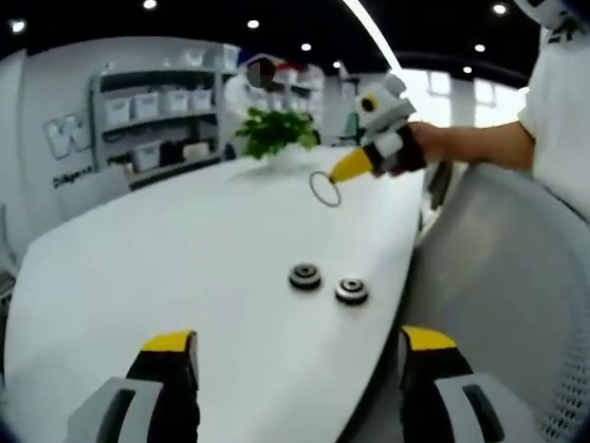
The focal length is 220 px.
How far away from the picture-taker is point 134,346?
7.37 inches

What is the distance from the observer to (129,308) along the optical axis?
24.4 centimetres

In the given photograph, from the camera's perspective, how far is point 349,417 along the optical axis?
0.130 m

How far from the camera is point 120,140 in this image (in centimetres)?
175.9

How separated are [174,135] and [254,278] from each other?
8.829ft

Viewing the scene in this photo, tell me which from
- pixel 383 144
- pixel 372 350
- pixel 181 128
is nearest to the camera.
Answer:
pixel 372 350

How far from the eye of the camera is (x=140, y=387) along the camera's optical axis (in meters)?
0.047

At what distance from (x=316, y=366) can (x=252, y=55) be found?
3.972 meters

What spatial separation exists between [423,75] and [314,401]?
17.632ft

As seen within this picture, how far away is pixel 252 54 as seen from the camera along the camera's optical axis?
9.392ft

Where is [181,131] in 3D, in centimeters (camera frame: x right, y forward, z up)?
(-139.6, 236.3, 112.1)

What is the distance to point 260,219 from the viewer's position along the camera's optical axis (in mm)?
507

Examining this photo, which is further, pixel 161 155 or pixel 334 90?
pixel 334 90

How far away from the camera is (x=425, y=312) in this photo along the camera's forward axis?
0.246 m

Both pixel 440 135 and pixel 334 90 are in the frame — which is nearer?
pixel 440 135

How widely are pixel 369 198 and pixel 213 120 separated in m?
2.746

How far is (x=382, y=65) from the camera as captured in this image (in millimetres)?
3827

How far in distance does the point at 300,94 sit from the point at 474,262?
411.0 centimetres

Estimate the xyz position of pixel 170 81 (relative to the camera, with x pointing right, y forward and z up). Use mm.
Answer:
(-1416, 1923, 1619)

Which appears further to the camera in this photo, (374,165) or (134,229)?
(134,229)

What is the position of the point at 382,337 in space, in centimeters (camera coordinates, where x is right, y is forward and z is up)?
(9.5, 20.6, -12.5)

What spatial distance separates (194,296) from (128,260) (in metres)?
0.215

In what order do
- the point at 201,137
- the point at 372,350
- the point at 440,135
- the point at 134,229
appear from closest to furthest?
the point at 372,350
the point at 440,135
the point at 134,229
the point at 201,137
